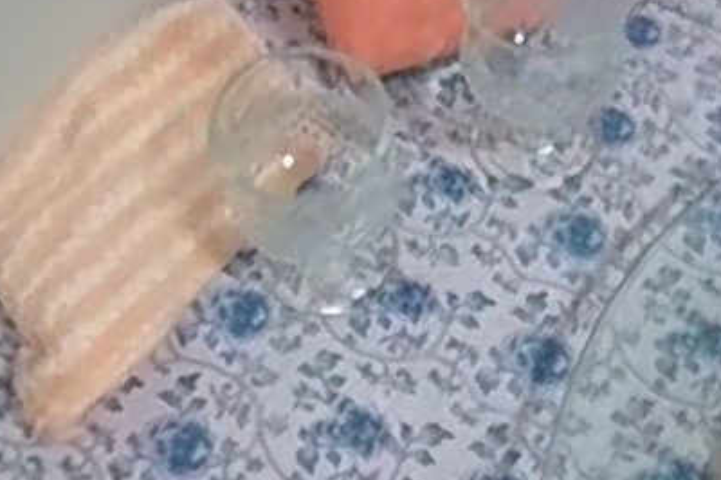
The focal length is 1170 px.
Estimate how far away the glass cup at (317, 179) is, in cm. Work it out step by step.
Opposite edges: (304, 44), (304, 311)
Real size ≈ 10.9 cm
Size in pixels = 311 - 44 = 267 px
Distance = focal length * real size / size in pixels = 1170 * 10.9 / 267 = 47.8 cm
